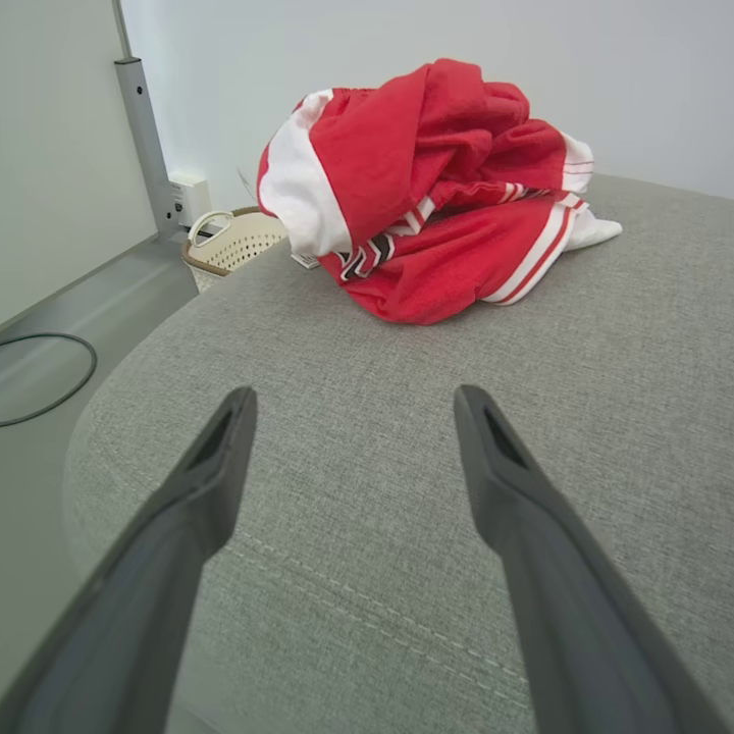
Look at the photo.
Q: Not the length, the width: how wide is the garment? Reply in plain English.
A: roughly 117 millimetres
